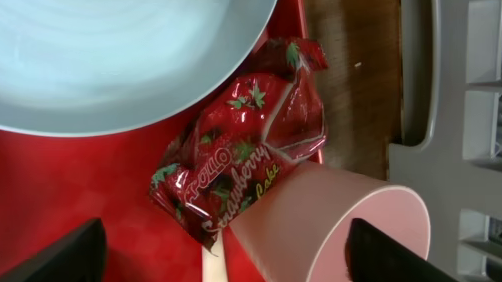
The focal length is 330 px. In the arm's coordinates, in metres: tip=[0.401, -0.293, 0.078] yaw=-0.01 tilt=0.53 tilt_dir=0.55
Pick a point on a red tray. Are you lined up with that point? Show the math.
Red tray: pixel (7, 188)
Spot straight below the gripper: (183, 187)
Gap right in the picture ~ -0.065 m
Gap up in the picture ~ -0.005 m
Picture right, in the arm's axes = (cos(yaw), sin(yaw)) = (cos(-0.01), sin(-0.01)) = (1.000, -0.010)
Picture up, in the arm's axes = (-sin(yaw), cos(yaw)) = (0.010, 1.000)
Move = gap right * picture right + gap up * picture up = -0.065 * (1.000, -0.010) + (-0.005) * (0.010, 1.000) = (-0.065, -0.004) m
Target = tip + move = (0.401, -0.293) + (-0.065, -0.004) = (0.336, -0.297) m
Distance to move = sqrt((-0.065)**2 + (-0.004)**2) = 0.065 m
Lined up (within 0.02 m)? 0.065 >= 0.02, so no
